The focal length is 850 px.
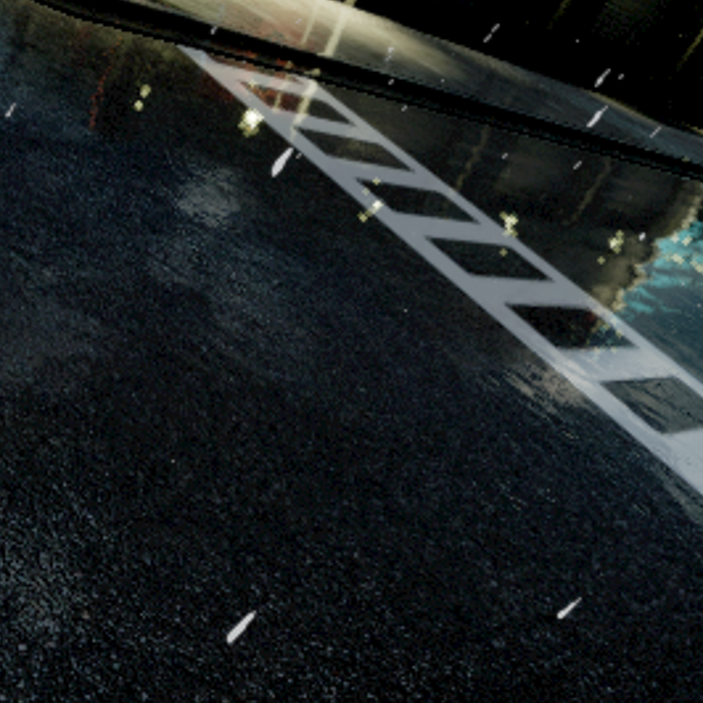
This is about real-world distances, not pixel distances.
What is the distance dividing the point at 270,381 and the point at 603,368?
495 cm

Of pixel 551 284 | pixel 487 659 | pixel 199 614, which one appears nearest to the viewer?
pixel 199 614

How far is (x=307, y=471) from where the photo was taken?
553 cm

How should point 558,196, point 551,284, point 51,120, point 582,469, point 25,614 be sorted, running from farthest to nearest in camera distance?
point 558,196, point 551,284, point 51,120, point 582,469, point 25,614

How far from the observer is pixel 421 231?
1117 cm

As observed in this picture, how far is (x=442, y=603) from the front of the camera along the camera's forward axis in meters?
5.04

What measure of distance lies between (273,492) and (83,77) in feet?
22.5

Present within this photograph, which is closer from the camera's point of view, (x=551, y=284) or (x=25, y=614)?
(x=25, y=614)

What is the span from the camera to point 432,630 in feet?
15.7

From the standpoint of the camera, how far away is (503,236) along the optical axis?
12717 millimetres

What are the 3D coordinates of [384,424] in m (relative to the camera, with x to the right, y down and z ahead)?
(0.22, 0.58, 6.58)

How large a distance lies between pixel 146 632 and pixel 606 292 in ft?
33.5

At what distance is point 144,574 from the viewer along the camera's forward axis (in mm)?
4018

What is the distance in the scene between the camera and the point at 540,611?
216 inches

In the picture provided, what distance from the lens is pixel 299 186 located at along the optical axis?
10.4 m

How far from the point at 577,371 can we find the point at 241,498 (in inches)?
216

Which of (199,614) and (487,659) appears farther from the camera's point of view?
(487,659)

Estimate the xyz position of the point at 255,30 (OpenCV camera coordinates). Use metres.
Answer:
(-1.74, -5.14, 15.29)

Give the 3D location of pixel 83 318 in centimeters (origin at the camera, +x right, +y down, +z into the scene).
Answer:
(-186, -23, 578)

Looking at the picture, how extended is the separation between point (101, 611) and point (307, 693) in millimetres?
1080

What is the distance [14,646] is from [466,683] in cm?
248

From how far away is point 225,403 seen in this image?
18.9ft

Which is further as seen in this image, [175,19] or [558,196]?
[558,196]
